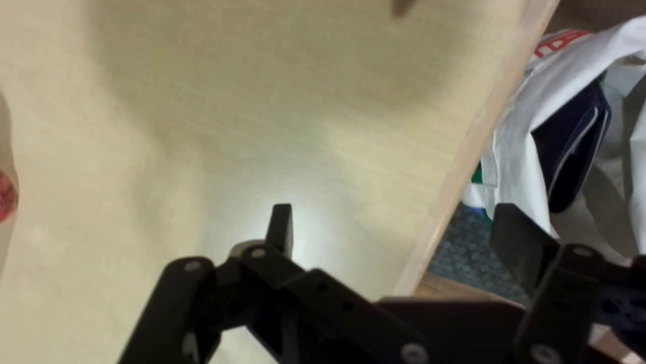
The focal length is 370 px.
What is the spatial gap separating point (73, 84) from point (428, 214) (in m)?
0.36

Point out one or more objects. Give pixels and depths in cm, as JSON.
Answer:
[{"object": "white cloth bag", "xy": [525, 151], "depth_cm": 36.3}]

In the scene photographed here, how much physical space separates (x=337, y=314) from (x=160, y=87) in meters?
0.32

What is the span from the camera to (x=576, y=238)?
0.49 meters

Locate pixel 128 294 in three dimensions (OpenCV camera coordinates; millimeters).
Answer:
(-219, 124, 413)

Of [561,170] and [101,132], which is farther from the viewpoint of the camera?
[561,170]

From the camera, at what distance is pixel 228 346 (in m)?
0.42

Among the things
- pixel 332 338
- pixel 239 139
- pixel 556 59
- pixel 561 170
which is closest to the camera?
pixel 332 338

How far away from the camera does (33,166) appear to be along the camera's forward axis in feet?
1.25

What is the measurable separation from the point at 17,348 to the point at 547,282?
1.957 feet

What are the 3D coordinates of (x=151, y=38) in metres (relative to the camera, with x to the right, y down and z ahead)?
(-0.155, -0.129, 0.330)

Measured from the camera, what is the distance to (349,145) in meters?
0.33

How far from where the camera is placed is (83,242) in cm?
40.1

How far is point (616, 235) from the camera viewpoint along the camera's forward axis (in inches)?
18.23

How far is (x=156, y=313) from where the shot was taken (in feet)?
0.29

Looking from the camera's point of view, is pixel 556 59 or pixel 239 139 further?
pixel 556 59

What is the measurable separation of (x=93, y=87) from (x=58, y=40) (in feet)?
0.16

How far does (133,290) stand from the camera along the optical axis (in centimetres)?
41.0
